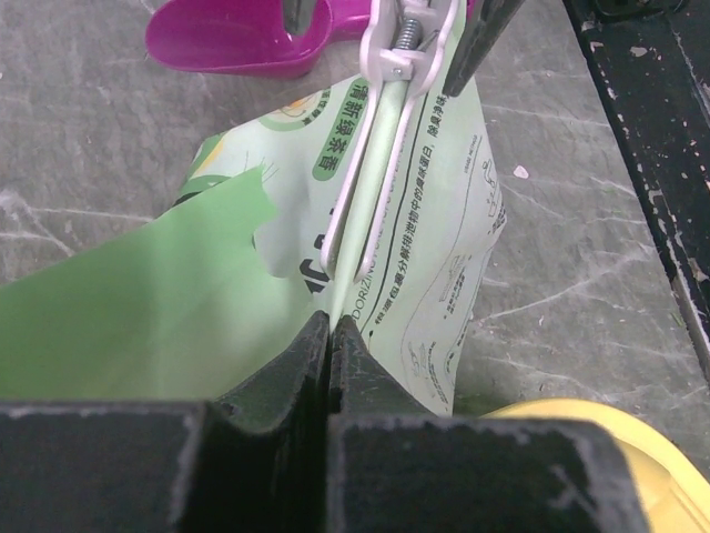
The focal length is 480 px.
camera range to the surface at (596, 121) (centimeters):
34
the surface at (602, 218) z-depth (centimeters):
32
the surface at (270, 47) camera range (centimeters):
34
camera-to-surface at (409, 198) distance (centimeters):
18
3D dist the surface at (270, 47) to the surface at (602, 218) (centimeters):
26
